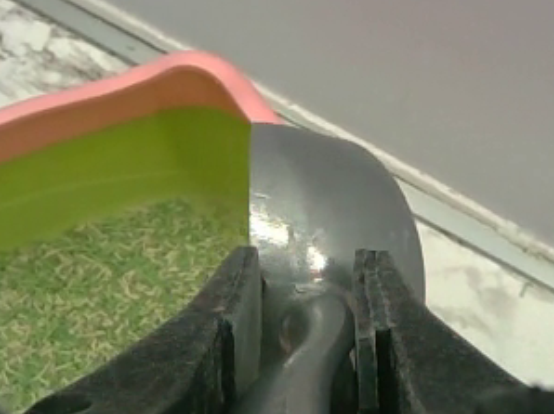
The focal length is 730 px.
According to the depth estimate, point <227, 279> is 12.5 centimetres from the camera.
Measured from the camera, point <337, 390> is 10.5 centimetres away.
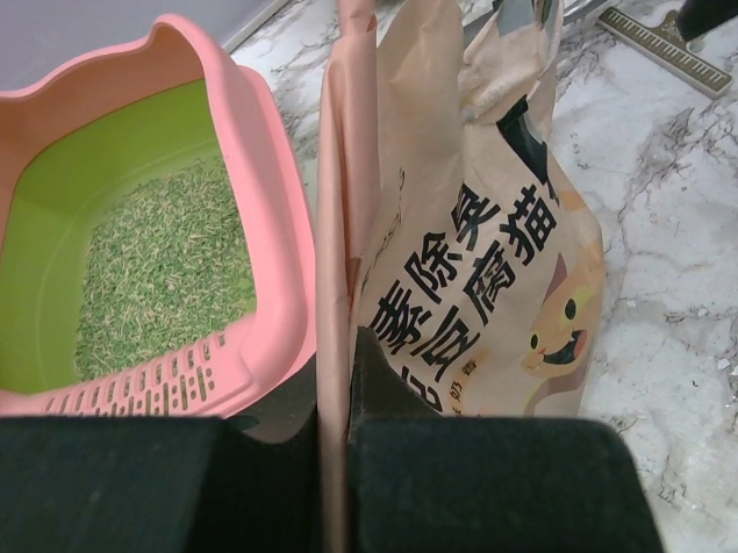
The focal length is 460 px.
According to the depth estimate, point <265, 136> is 37.0 centimetres from the camera.
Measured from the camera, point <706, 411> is 29.3 centimetres away.
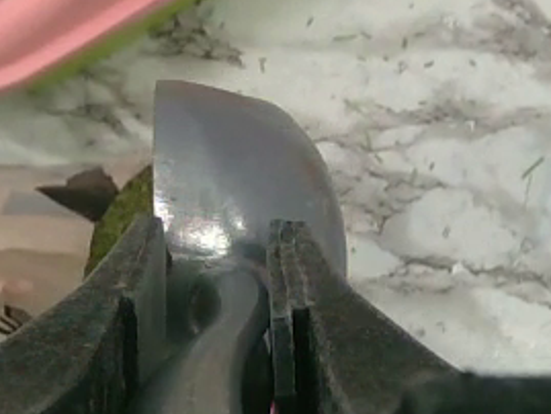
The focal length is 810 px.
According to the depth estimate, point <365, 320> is 9.5 centimetres from the camera.
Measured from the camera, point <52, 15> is 44.2 centimetres away.
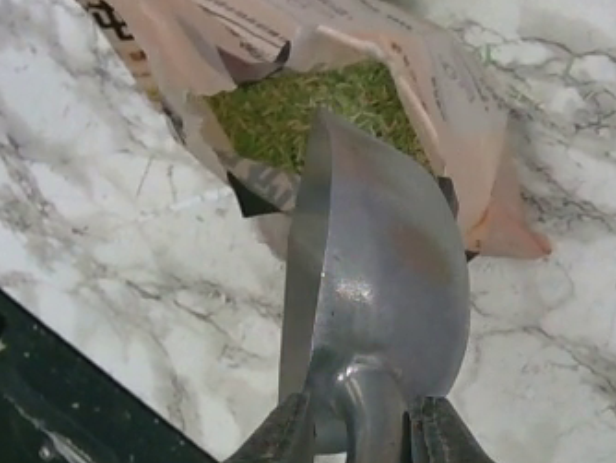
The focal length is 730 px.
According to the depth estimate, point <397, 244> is 17.1 centimetres from the camera.
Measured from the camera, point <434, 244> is 17.9 centimetres away.
